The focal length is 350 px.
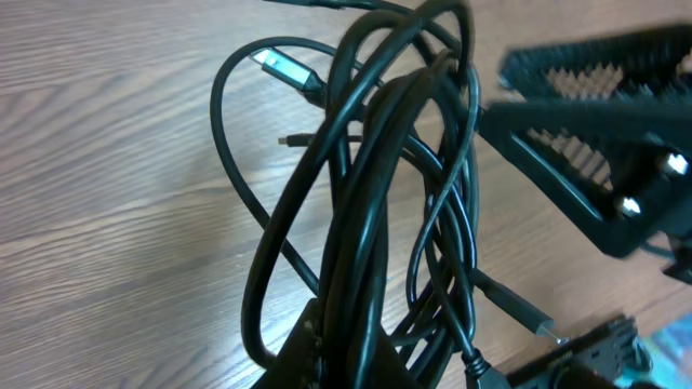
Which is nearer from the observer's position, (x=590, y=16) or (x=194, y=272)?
(x=194, y=272)

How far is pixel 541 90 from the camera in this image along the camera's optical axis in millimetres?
178

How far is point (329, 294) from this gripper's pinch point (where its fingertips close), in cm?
1.5

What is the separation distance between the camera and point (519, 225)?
0.47 meters

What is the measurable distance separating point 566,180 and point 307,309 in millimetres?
117

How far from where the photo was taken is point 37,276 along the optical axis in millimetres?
321

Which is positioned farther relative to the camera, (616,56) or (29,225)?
(29,225)

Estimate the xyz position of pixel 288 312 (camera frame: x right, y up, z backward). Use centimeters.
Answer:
(-6.6, -13.1, -39.1)

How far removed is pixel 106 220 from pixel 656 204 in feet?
1.32

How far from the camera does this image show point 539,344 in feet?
1.62

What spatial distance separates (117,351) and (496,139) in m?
0.39

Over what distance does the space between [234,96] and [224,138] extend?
0.04 m

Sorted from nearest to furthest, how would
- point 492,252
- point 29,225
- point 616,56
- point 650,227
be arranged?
1. point 650,227
2. point 616,56
3. point 29,225
4. point 492,252

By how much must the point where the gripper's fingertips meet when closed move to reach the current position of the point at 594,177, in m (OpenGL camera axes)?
(0.100, 0.041, -0.044)

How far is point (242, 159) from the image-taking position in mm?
367

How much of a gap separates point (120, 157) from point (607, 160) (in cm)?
37.7

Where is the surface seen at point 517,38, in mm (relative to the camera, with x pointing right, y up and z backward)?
(221, 204, -453)

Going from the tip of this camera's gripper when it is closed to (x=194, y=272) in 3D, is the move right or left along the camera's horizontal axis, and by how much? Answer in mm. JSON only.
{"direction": "left", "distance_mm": 156}

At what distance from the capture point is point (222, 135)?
35.7cm

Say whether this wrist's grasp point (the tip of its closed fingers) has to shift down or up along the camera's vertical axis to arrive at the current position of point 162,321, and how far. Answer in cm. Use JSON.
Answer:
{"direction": "down", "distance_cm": 9.5}

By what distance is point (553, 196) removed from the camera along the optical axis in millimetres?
145

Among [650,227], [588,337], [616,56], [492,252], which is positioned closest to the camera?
[650,227]

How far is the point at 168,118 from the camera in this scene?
345 millimetres

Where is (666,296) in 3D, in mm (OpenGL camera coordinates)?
(521, -166, -568)

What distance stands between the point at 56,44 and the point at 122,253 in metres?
0.20

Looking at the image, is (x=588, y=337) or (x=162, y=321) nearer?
(x=162, y=321)

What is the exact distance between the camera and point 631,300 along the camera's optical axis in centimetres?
54.5
